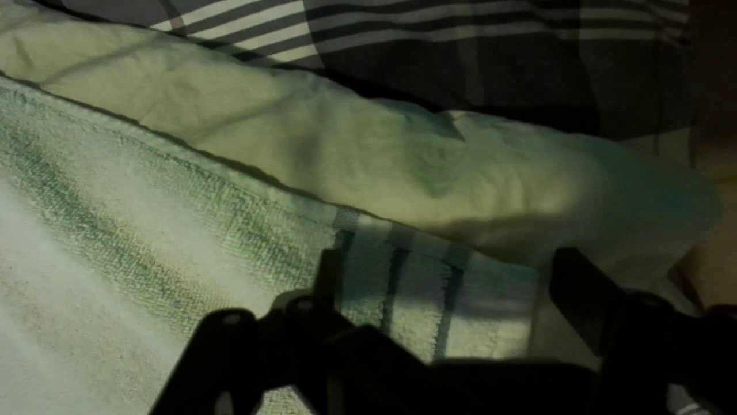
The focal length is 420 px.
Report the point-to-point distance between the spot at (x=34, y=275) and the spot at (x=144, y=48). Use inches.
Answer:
approx 5.2 inches
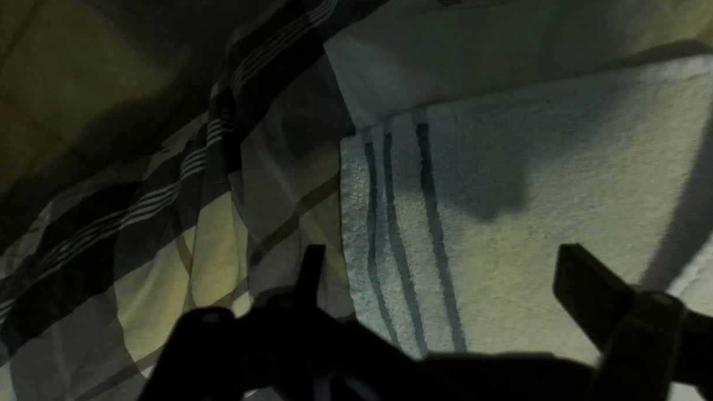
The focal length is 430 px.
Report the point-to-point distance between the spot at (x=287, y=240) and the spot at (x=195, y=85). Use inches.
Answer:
approx 32.0 inches
